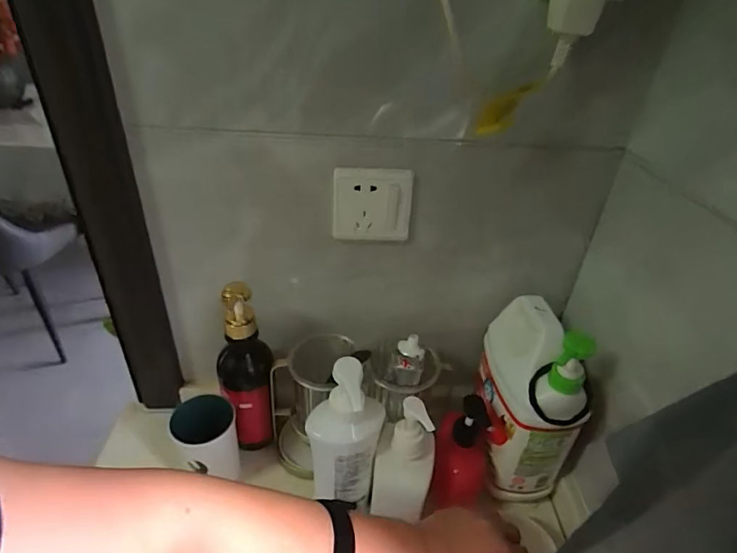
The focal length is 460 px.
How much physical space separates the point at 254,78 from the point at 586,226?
0.40 metres

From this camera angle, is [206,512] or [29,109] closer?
[206,512]

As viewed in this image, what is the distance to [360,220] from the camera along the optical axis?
1.669ft

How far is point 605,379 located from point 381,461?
256mm

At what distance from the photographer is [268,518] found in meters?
0.32

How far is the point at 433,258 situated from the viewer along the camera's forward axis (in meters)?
0.56

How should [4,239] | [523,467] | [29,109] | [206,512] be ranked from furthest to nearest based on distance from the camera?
[29,109] → [4,239] → [523,467] → [206,512]

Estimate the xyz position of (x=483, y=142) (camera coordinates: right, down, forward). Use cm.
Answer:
(11.5, -13.4, 45.9)

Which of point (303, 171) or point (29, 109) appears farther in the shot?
point (29, 109)

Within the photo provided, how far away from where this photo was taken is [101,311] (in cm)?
181.6

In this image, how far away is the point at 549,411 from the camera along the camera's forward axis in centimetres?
46.1

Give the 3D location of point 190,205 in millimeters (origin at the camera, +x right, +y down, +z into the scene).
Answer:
(-195, -79, 504)

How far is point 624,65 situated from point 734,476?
0.34 meters

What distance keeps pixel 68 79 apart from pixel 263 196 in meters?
0.20

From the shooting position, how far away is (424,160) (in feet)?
1.55

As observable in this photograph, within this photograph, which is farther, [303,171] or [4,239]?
[4,239]

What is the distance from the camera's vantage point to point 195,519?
0.29m

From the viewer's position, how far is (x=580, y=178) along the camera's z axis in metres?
0.50

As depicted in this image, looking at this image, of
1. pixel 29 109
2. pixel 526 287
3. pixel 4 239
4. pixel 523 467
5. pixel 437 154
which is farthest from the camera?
pixel 29 109

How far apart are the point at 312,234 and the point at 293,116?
134 mm

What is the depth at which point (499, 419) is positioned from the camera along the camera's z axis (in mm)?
517

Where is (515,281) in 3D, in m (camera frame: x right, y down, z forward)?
(0.189, 0.006, 0.591)

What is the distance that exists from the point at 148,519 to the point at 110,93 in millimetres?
361
